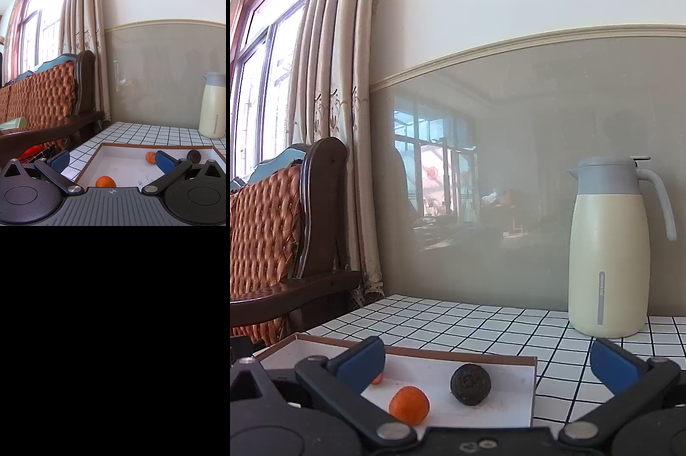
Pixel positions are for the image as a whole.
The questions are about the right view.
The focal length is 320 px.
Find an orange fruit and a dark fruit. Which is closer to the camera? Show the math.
Orange fruit: at (409, 405), depth ≈ 26.8 cm
Dark fruit: at (471, 384), depth ≈ 31.3 cm
Depths: 26.8 < 31.3
Closer: orange fruit
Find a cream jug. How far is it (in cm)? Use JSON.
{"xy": [610, 248], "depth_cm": 43.3}
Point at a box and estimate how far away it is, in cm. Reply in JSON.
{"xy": [419, 352], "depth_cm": 34.9}
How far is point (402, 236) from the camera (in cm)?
75.8
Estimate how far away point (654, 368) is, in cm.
8.1
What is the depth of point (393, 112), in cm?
71.3
